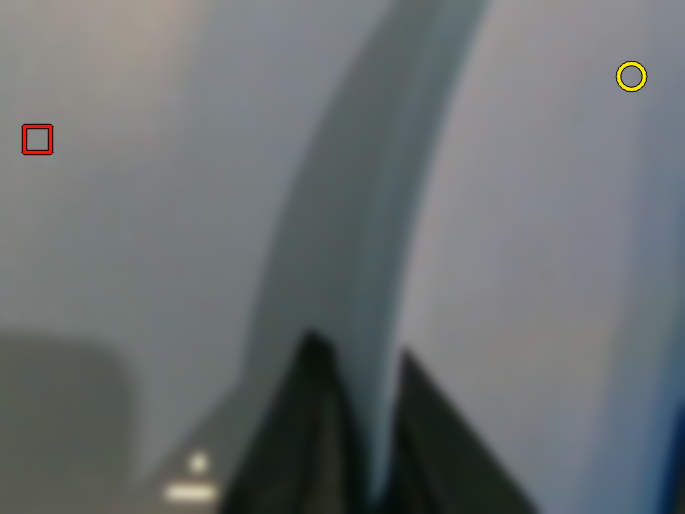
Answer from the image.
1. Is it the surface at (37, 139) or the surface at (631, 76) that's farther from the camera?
The surface at (631, 76)
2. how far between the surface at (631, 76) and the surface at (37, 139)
0.087m
